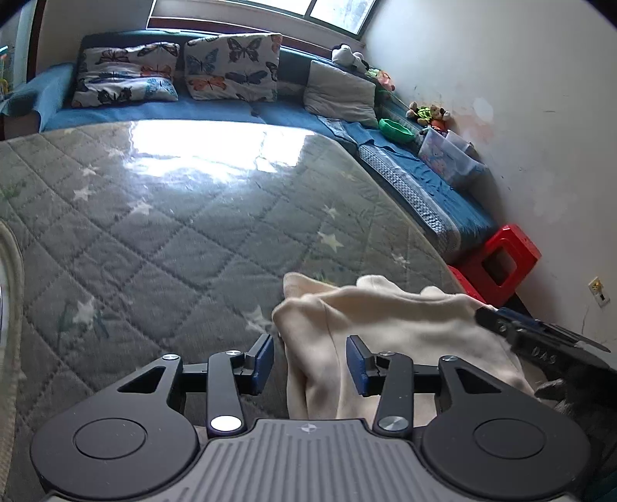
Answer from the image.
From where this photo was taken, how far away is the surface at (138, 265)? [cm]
19.9 cm
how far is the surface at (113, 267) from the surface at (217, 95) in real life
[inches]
62.0 in
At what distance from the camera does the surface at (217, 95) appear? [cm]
135.2 cm
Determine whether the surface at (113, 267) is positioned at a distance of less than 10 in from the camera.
yes
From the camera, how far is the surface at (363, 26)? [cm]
217.0 cm
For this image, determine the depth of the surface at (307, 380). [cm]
17.1 cm
